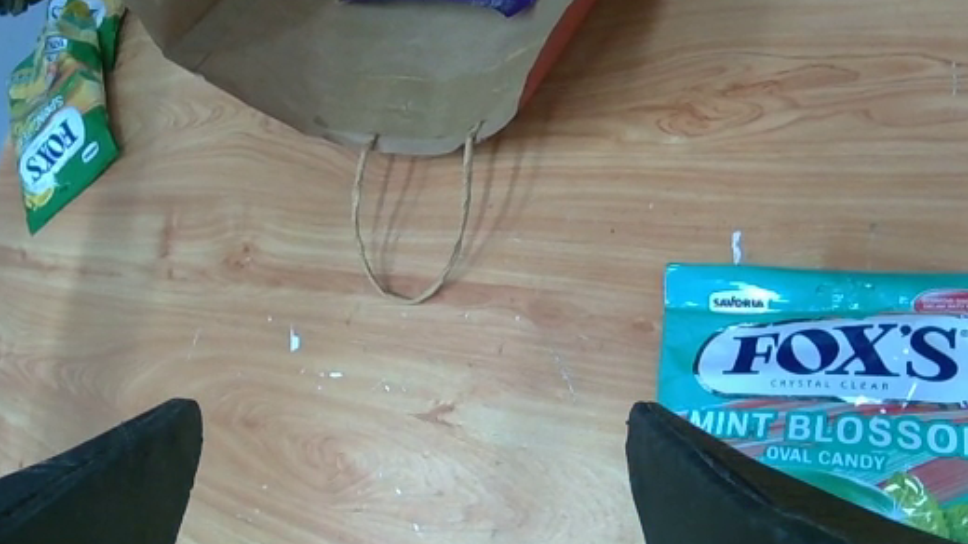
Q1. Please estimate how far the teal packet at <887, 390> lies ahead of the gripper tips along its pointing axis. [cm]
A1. Counting only the direction the gripper points, the teal packet at <887, 390> is ahead of the jaw tips by 5.8 centimeters.

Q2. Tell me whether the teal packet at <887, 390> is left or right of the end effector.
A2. Relative to the end effector, the teal packet at <887, 390> falls on the right.

